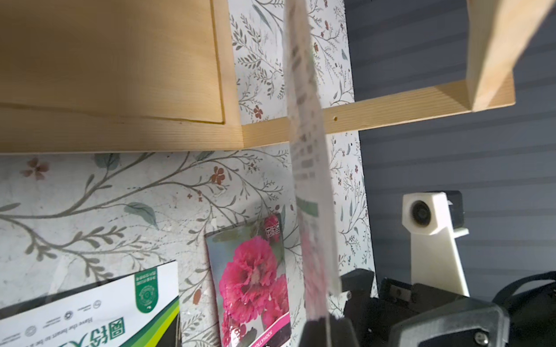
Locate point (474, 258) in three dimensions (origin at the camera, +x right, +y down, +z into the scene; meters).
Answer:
(0.403, 0.164, 0.559)

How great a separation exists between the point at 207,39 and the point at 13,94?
0.428ft

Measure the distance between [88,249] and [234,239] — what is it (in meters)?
0.114

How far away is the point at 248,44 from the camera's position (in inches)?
12.67

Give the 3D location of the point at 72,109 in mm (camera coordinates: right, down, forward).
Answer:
(-101, -31, 168)

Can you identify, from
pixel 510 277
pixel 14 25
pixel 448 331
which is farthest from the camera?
pixel 510 277

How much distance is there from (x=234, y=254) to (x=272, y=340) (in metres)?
0.106

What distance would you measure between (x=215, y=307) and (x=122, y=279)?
0.087 metres

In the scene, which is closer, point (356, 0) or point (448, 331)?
point (448, 331)

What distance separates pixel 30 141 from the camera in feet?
0.504

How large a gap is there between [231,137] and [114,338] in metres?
0.145

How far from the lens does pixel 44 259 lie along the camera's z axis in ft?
0.569

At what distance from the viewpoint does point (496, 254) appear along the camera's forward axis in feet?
1.758

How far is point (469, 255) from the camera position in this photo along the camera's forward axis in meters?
0.564

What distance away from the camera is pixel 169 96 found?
0.697ft

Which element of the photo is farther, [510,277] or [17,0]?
[510,277]

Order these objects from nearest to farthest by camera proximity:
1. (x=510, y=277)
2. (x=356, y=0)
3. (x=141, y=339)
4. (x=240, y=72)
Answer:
(x=141, y=339) → (x=240, y=72) → (x=510, y=277) → (x=356, y=0)

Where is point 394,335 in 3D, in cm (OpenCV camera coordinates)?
(7.1, 9.2, 17.3)

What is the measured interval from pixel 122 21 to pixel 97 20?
0.014m

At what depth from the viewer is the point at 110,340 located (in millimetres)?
193

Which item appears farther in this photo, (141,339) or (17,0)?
(141,339)

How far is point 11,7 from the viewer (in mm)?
151

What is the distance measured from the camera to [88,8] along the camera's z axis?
0.175m
